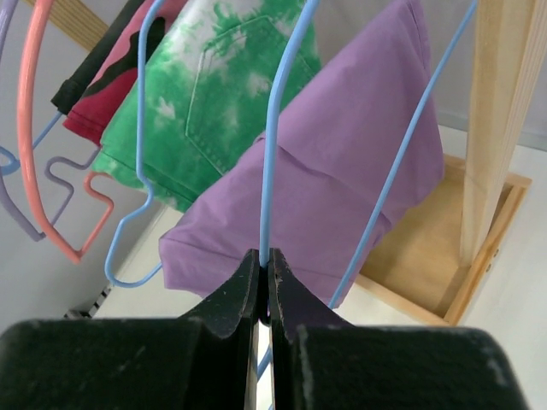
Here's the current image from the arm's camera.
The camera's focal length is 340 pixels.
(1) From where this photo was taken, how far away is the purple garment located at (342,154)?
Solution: 0.270 m
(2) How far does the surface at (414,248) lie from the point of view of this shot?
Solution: 0.512 m
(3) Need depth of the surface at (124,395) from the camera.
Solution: 0.029 m
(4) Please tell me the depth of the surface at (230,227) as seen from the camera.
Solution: 0.250 m
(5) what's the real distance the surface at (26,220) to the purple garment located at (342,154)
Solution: 0.274 m
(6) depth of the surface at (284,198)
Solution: 0.265 m
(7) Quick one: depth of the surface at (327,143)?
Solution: 0.259 m
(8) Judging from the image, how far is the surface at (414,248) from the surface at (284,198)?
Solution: 0.330 m
